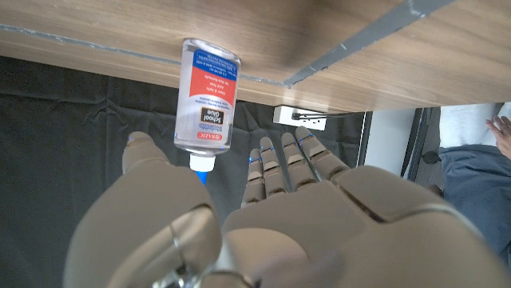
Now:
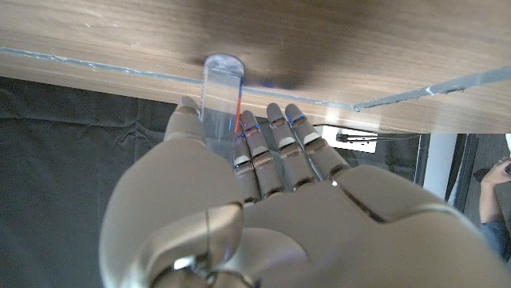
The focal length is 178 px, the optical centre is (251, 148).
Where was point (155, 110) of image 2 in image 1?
[125, 88]
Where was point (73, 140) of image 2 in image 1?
[41, 115]
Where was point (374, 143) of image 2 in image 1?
[323, 121]
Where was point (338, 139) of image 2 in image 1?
[292, 118]
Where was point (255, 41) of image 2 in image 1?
[180, 26]
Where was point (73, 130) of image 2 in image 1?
[41, 106]
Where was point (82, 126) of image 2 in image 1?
[50, 101]
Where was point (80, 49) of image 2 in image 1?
[48, 24]
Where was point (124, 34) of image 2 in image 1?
[86, 15]
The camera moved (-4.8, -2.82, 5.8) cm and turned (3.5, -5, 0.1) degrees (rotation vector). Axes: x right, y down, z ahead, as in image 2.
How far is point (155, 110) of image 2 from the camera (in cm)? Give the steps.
In image 1: (125, 88)
Lens distortion: small
Corrected for the turn = (125, 88) rotated by (-3.5, 5, -0.1) degrees = (149, 103)
Disparity in y = 103 − 110 = -7 px, too small to triangulate
Depth by eye ≈ 46.2 cm
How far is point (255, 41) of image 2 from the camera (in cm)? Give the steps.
In image 1: (180, 26)
Lens distortion: small, but non-square pixels can throw off triangulation
Depth by eye ≈ 9.9 cm
